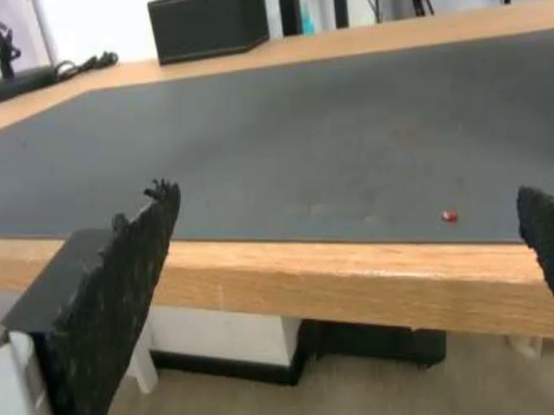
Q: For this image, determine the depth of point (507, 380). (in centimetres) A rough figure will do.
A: 105 cm
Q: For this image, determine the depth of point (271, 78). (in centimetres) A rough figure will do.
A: 59 cm
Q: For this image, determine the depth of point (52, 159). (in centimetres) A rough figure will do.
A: 49 cm
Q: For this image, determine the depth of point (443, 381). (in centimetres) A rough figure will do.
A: 110 cm
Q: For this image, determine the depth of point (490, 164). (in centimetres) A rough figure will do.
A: 27 cm
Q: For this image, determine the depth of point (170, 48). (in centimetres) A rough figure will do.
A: 86 cm
